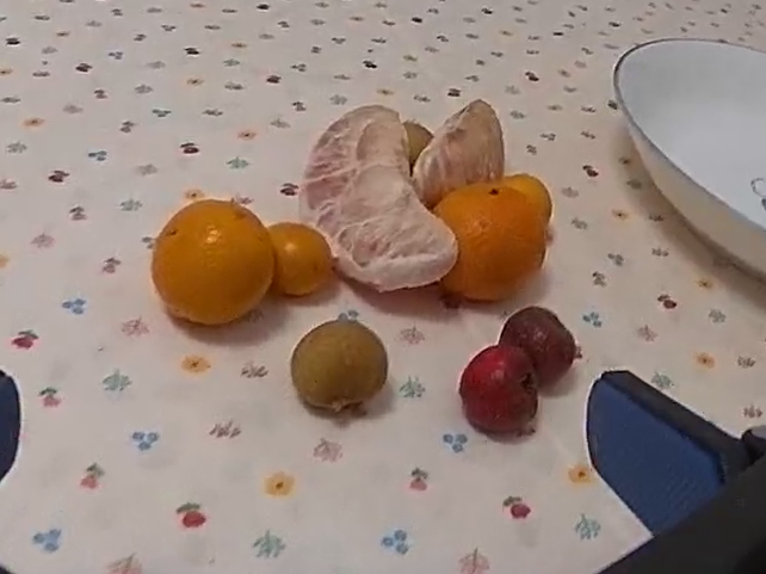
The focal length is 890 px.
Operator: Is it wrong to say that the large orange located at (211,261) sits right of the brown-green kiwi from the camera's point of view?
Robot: Yes
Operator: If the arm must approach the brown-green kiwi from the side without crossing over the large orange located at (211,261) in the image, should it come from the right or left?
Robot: Right
